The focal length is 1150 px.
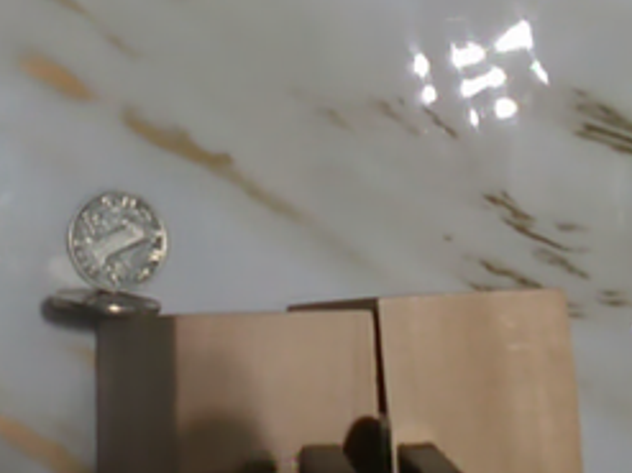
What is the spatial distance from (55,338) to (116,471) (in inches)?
1.37

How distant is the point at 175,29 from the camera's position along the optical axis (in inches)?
11.38

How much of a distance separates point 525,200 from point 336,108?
0.062 metres

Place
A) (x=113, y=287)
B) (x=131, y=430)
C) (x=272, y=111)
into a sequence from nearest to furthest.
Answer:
(x=131, y=430), (x=113, y=287), (x=272, y=111)

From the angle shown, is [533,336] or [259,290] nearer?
[533,336]

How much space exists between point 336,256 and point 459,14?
0.259 feet

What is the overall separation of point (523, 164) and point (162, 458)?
0.481 ft

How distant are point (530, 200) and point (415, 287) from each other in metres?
0.045

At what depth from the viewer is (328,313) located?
0.808ft

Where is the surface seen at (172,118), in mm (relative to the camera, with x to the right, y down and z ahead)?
(-36, -29, 286)

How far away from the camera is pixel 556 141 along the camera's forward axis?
33.7 centimetres

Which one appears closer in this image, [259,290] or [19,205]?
[19,205]

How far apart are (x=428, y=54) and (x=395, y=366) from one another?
0.105 m

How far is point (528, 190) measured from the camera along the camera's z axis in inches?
13.03

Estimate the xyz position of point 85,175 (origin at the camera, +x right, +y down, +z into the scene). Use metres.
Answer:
(-0.055, -0.015, 0.275)

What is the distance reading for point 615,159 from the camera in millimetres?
345

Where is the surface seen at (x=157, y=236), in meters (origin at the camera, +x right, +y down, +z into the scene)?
(-0.039, 0.000, 0.281)

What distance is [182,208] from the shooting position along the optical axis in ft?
0.936

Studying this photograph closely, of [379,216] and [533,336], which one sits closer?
[533,336]

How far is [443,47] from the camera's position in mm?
324

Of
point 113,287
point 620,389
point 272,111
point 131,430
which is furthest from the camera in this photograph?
point 620,389

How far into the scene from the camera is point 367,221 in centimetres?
30.8

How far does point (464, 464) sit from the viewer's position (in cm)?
25.7
